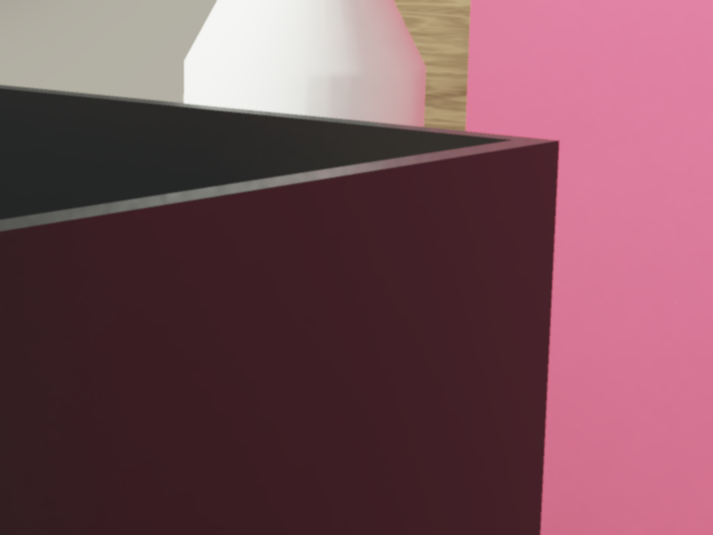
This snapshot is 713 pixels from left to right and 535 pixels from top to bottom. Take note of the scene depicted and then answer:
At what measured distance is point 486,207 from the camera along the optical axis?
1.735 feet

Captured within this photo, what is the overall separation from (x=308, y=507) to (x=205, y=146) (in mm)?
188

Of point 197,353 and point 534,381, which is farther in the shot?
point 534,381

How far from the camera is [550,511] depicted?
106.0cm

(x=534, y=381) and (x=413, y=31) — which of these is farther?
(x=413, y=31)

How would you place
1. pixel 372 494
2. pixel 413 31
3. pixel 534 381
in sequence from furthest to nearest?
pixel 413 31 > pixel 534 381 > pixel 372 494

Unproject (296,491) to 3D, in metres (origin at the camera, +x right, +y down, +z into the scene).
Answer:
(-0.015, 0.057, 0.468)

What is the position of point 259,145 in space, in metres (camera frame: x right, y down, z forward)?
(-0.032, -0.041, 0.613)

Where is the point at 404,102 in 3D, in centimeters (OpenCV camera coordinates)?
(1.7, -5.8, 64.8)

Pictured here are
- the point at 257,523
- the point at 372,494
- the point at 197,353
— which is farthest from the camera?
the point at 372,494

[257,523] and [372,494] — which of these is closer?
[257,523]

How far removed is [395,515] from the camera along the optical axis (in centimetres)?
50.9

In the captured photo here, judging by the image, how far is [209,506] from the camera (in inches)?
17.29

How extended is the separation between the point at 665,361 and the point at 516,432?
0.400 meters

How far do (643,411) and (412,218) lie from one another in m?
0.497

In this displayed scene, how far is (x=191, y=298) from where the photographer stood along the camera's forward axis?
423 millimetres

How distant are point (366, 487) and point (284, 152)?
0.151 meters

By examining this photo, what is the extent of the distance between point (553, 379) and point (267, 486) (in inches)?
23.91

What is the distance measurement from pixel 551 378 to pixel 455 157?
555 millimetres

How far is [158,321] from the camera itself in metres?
0.415

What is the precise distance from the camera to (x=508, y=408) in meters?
0.555

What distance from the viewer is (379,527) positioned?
19.81 inches

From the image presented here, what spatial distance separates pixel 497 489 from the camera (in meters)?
0.556
